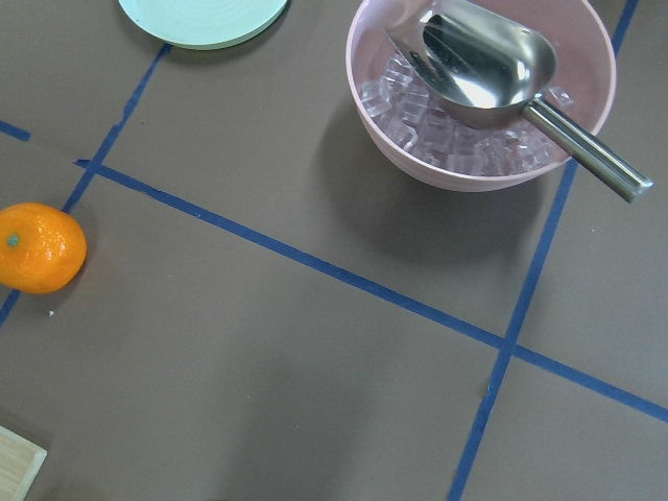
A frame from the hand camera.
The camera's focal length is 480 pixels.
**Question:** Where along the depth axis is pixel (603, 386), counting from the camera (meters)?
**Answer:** Approximately 0.390 meters.

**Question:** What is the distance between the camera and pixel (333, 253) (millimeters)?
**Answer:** Approximately 422 millimeters.

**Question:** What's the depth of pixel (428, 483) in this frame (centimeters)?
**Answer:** Approximately 37.6 centimeters.

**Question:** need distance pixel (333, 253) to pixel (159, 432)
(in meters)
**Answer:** Approximately 0.204 meters.

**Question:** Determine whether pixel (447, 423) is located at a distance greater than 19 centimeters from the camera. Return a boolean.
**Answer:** True

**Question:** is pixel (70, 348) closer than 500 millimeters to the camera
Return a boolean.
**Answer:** True

